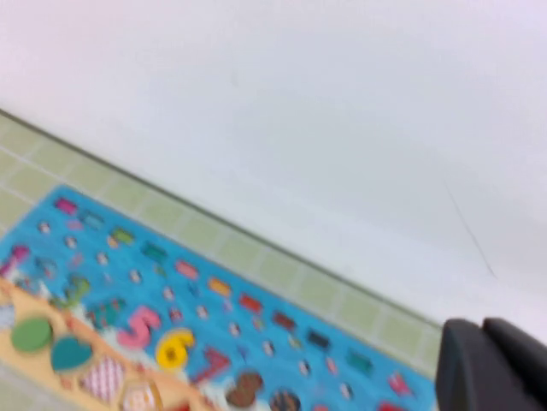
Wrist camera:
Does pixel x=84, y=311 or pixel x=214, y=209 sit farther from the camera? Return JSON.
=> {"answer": "pixel x=214, y=209"}
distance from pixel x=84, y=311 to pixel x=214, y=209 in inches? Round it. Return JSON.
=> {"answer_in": 7}
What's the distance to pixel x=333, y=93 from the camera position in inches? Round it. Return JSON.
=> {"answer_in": 16}
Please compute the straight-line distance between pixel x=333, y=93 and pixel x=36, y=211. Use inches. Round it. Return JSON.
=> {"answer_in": 13}
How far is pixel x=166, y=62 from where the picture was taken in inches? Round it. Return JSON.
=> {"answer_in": 18}
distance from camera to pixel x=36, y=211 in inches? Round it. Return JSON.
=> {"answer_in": 21}
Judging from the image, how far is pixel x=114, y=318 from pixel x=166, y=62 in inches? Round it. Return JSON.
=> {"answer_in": 10}
